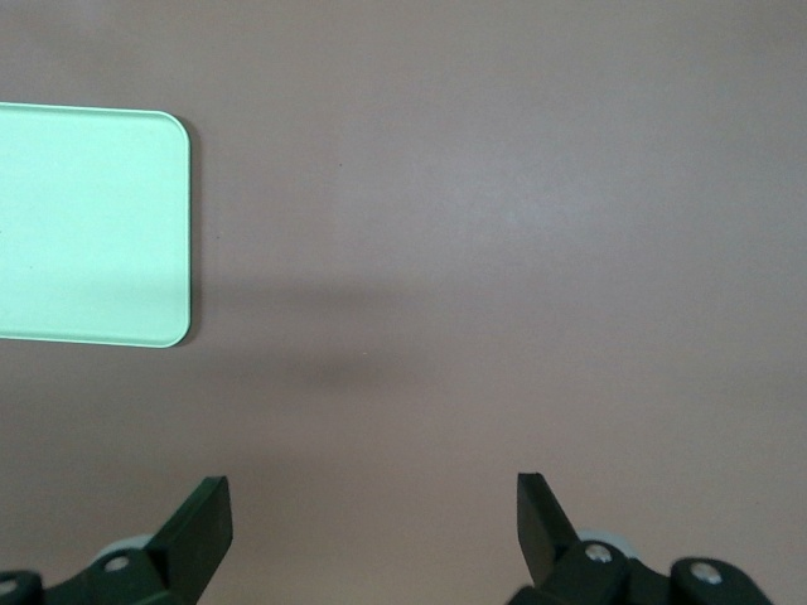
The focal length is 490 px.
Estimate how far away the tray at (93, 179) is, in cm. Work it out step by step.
True size ≈ 26.6 cm
Opposite edges: (95, 109), (95, 342)
Size in pixels = 342 - 109 = 233 px
Depth = focal length × true size / size in pixels = 490 × 26.6 / 233 = 55.9 cm
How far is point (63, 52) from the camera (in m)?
0.54
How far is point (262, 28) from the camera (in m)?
0.53
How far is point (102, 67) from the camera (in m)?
0.54
